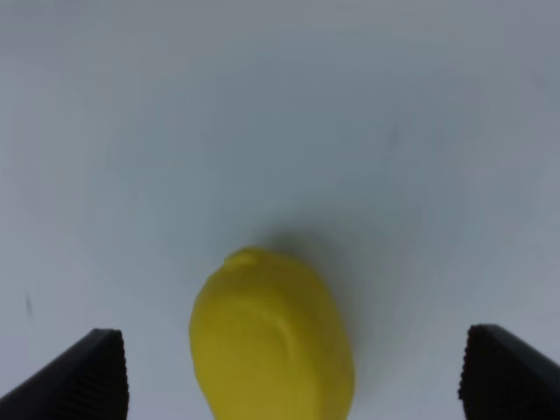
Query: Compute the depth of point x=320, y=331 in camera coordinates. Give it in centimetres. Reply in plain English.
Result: The range from the camera to point x=320, y=331 is 20.0 cm.
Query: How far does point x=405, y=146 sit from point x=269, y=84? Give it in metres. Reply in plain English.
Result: In the real scene, point x=269, y=84 and point x=405, y=146 are separated by 0.066 m, point to point.
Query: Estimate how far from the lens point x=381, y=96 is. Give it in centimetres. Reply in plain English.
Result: Relative to the camera, point x=381, y=96 sits at a depth of 22.8 cm.
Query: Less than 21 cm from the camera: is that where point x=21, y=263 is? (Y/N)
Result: N
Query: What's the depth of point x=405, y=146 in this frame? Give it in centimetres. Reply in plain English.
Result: From where the picture was taken, point x=405, y=146 is about 22.9 cm away.
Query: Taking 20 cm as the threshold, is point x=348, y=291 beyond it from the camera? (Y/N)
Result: Y
